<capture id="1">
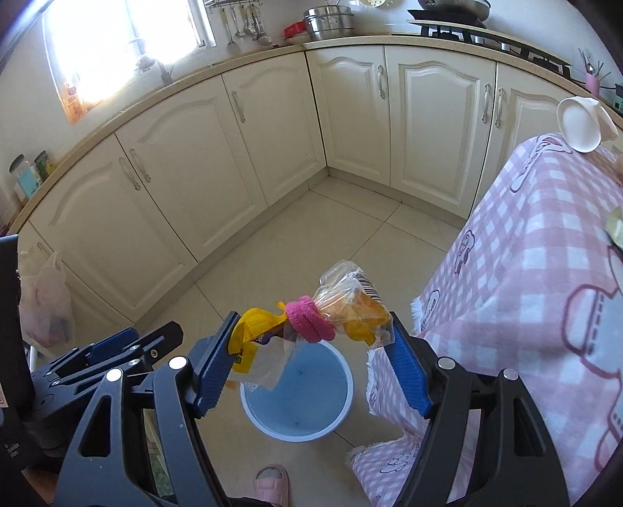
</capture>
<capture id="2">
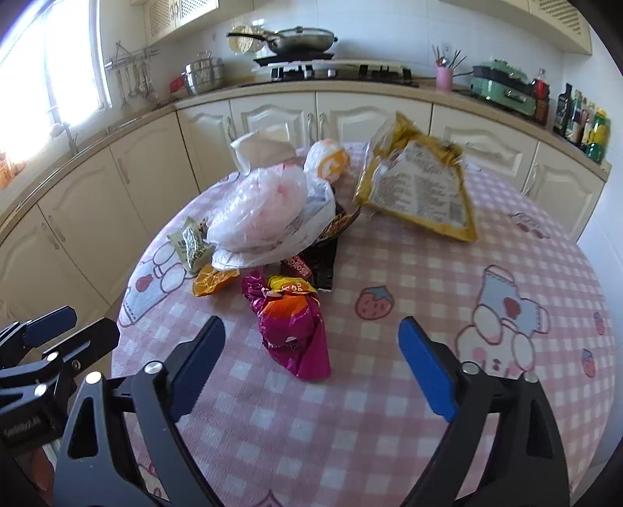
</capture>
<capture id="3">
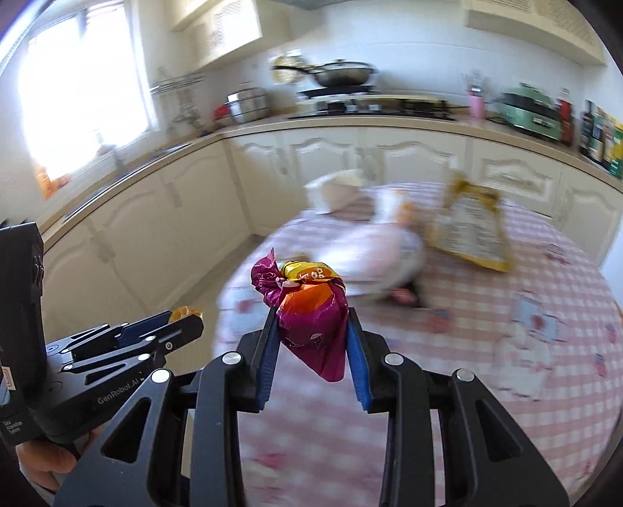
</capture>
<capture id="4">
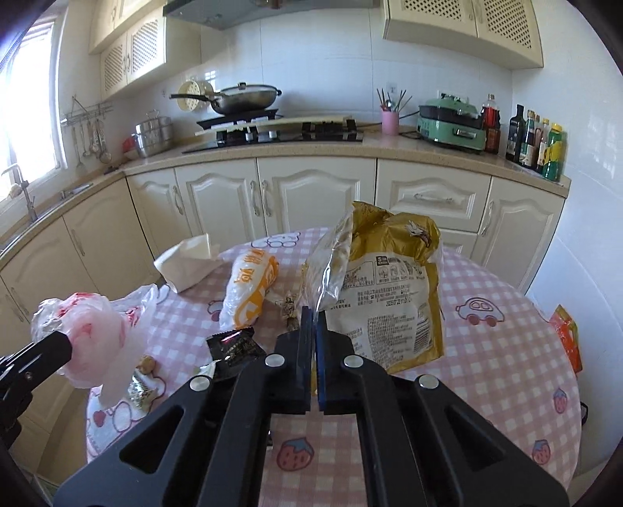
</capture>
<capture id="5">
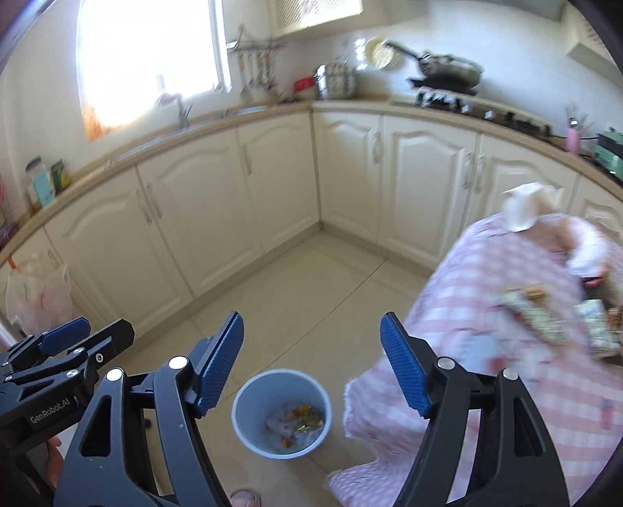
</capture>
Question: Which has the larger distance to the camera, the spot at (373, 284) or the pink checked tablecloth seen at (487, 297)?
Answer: the spot at (373, 284)

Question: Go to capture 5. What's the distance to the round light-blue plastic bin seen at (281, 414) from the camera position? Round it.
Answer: roughly 0.68 metres

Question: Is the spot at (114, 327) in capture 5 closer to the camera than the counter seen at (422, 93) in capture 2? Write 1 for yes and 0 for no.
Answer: 1

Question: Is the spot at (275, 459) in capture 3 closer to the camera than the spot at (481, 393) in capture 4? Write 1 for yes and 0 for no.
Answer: 1

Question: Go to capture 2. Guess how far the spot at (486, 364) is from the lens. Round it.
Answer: roughly 0.12 metres

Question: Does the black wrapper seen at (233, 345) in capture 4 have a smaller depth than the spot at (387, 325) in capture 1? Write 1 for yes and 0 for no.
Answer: 0

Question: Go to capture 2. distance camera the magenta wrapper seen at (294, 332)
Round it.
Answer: roughly 0.13 metres

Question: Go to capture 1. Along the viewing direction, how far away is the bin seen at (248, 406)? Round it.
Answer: roughly 0.44 metres

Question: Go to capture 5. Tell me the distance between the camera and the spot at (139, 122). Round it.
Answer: roughly 0.95 metres

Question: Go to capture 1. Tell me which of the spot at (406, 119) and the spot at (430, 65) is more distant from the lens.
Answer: the spot at (406, 119)

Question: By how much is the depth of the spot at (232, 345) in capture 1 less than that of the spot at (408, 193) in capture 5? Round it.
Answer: 0.87 metres

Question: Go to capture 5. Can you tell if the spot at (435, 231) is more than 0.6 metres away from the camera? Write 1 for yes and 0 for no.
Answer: 1

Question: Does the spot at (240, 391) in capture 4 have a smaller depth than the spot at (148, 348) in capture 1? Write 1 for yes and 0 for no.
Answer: 1

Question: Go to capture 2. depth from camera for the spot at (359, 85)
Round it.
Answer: roughly 0.65 metres

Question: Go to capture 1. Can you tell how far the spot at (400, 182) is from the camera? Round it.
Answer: roughly 1.04 metres

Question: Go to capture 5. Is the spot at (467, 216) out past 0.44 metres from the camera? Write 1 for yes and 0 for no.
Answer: 1

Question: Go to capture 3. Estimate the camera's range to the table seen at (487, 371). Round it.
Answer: roughly 0.15 metres

